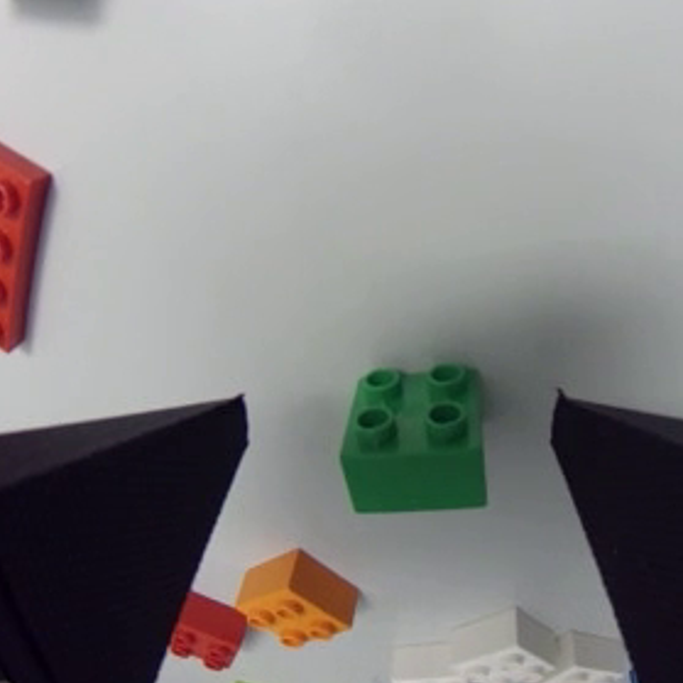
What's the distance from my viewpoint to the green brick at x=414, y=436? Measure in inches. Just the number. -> 4.7
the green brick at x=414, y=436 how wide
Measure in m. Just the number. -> 0.031
